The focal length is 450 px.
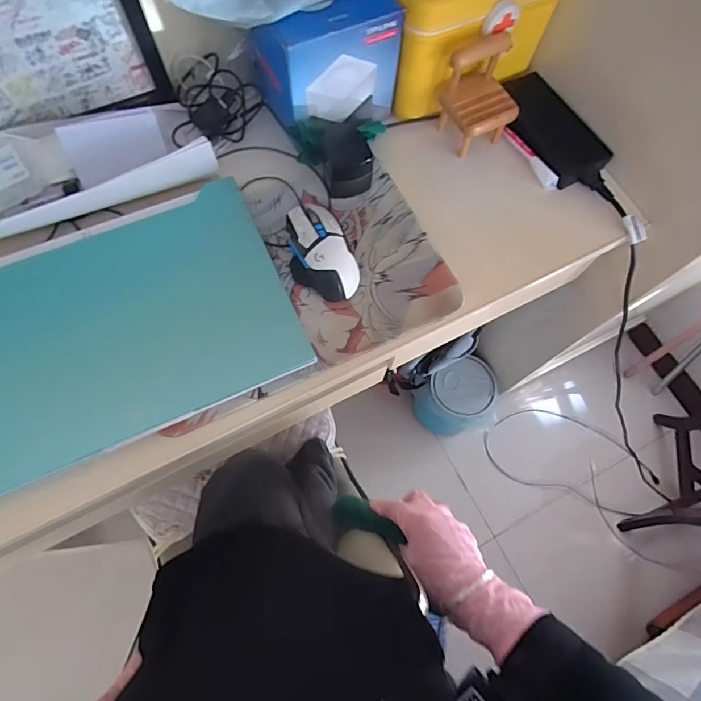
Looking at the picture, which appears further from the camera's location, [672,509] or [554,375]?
[554,375]

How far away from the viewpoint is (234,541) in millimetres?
569

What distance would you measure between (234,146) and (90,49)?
17.3 centimetres

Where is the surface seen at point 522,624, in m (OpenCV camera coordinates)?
(0.140, 0.222, 0.366)

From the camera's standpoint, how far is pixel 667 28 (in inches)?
19.36

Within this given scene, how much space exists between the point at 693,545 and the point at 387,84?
4.930 ft

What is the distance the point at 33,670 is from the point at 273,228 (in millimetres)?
1335

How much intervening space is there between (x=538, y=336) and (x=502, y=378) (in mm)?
146

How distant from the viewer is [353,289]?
0.51 metres

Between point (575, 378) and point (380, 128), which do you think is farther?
point (575, 378)

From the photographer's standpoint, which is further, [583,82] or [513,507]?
[513,507]

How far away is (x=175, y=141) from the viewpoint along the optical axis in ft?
1.85

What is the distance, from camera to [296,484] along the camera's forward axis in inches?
26.68

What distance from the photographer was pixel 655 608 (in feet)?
3.68

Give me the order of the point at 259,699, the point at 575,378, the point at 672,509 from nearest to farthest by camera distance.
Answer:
the point at 259,699 < the point at 672,509 < the point at 575,378

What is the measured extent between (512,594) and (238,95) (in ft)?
2.04

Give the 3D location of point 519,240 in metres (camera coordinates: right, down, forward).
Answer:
(0.257, -0.168, 0.686)

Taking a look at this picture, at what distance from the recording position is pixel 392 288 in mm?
521

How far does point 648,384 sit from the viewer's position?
1273 mm

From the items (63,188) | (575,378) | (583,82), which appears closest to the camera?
(63,188)

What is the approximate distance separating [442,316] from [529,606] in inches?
11.60

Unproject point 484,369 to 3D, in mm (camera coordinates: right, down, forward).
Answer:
(324, 46, 1094)

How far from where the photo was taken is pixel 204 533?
64.7 cm
